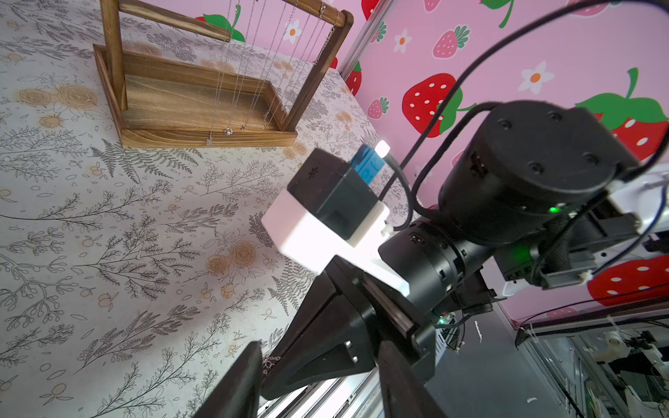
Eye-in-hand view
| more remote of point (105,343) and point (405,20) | point (405,20) |
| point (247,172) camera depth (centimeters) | 42.7 |
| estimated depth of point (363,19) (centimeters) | 77.2 |
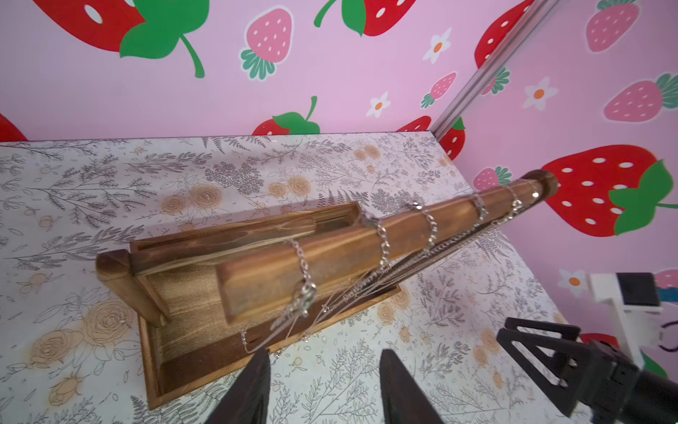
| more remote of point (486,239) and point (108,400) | point (486,239) |
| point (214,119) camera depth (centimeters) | 39.2 |
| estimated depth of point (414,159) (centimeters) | 59.0 |
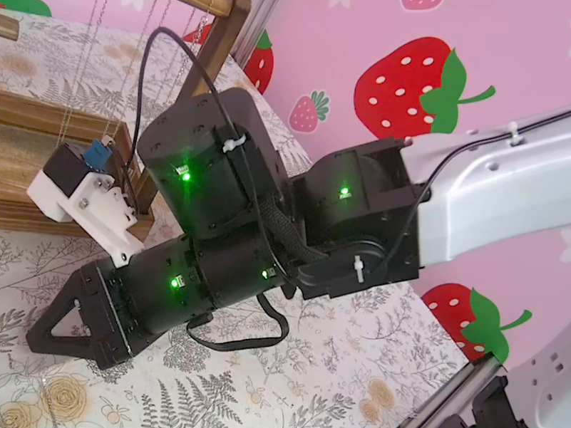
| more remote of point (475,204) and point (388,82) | point (388,82) |
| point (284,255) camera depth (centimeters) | 29.1 |
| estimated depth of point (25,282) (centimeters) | 39.6 |
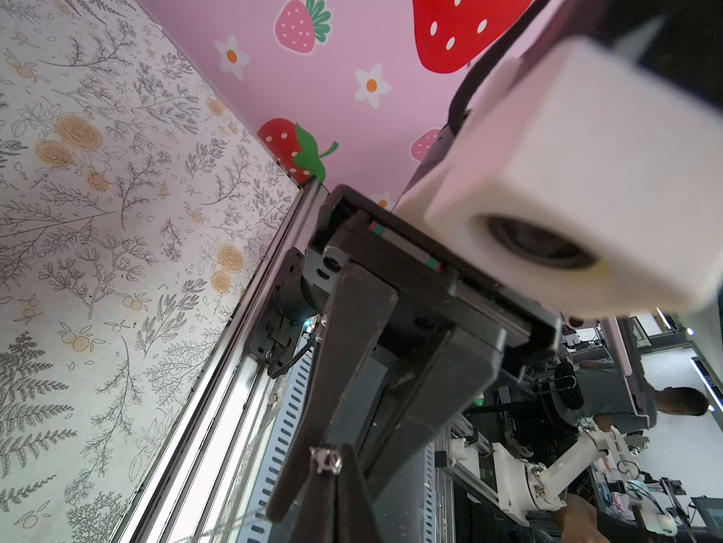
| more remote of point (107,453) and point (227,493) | point (227,493) |
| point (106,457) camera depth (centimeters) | 24.5 |
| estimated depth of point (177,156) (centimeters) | 40.8 |
